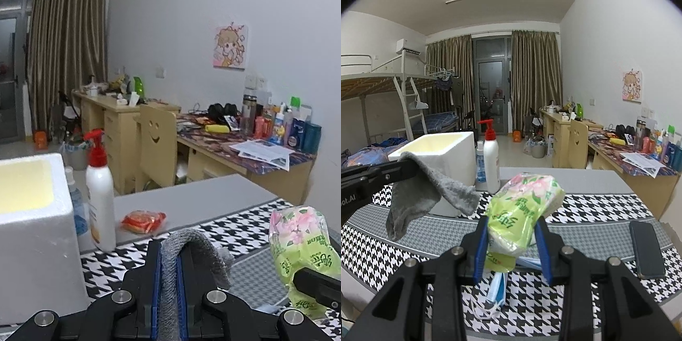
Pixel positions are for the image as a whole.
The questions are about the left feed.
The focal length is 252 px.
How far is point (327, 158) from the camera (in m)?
1.069
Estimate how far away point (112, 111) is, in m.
1.913
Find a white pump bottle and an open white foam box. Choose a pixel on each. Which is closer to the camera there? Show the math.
White pump bottle: pixel (100, 201), depth ≈ 36.6 cm
Open white foam box: pixel (10, 237), depth ≈ 20.2 cm
Depths: 20.2 < 36.6
Closer: open white foam box
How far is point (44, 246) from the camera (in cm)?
22.3
